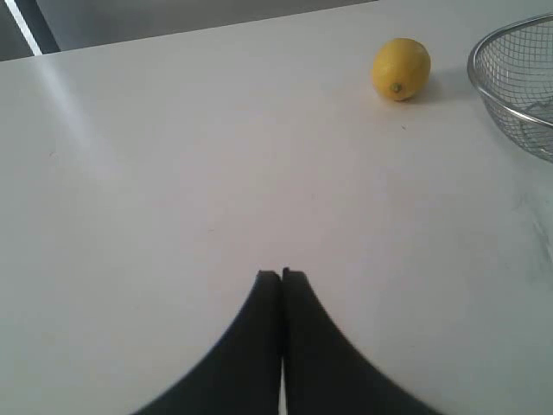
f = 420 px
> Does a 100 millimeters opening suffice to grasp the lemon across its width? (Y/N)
Y.
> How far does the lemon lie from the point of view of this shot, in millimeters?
401
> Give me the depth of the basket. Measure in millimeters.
402
